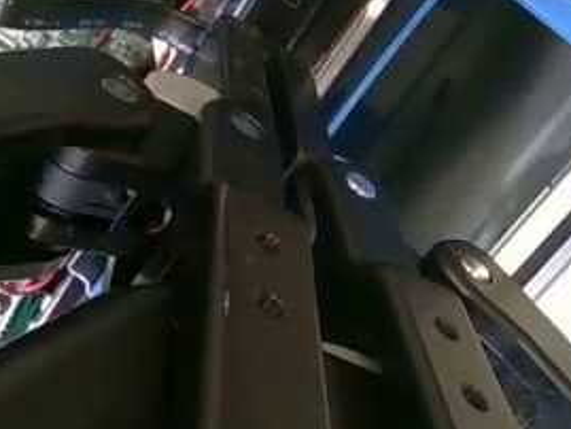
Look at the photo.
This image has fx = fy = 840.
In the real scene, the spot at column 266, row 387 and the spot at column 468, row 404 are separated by 2.3 centimeters, point to point.
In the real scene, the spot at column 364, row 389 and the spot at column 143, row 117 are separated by 4.5 centimeters, point to point.
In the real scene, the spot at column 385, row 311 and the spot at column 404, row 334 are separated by 0.5 centimeters, point to point.
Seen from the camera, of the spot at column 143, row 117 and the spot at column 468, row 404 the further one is the spot at column 143, row 117.
